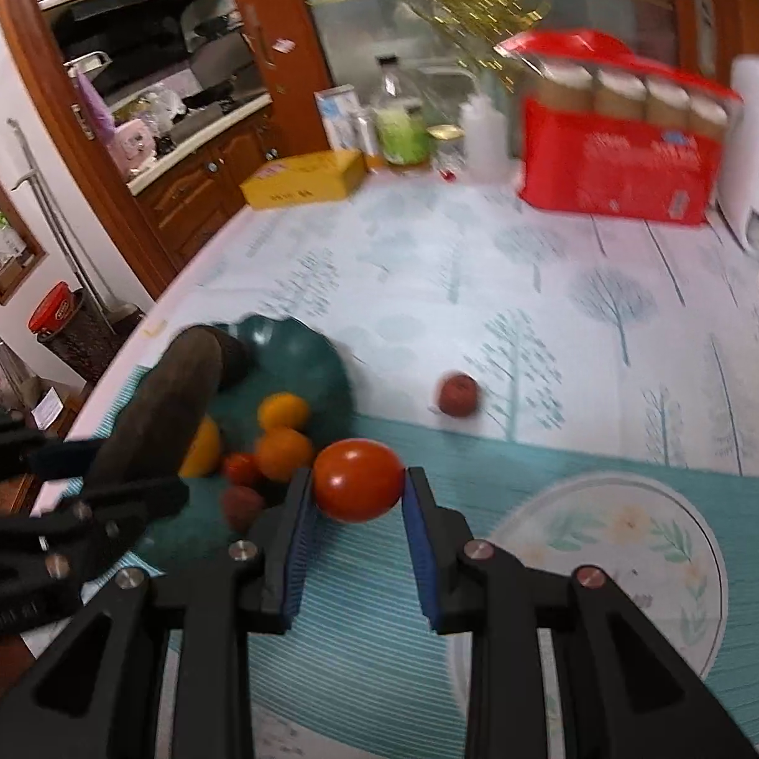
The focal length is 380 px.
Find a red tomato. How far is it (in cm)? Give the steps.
Pixel: (358, 480)
Endpoints: (358, 438), (358, 522)
Size in pixels = 522 - 438 = 84 px
Actual size: about 2.6 cm
Distance = focal length * actual size / size in pixels = 380 * 2.6 / 84 = 11.8 cm
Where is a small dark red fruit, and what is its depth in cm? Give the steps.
Pixel: (458, 394)
Endpoints: (436, 388), (481, 403)
Size in pixels = sqrt((481 - 436)^2 + (403 - 388)^2) = 47 px
Actual size: about 3.2 cm
Distance = focal length * actual size / size in pixels = 380 * 3.2 / 47 = 25.9 cm
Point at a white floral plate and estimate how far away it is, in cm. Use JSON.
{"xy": [637, 548], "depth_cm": 17.6}
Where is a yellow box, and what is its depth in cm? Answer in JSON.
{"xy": [304, 181], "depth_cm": 49.9}
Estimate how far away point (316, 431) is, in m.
0.27
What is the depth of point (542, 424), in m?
0.25
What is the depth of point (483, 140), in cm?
41.8
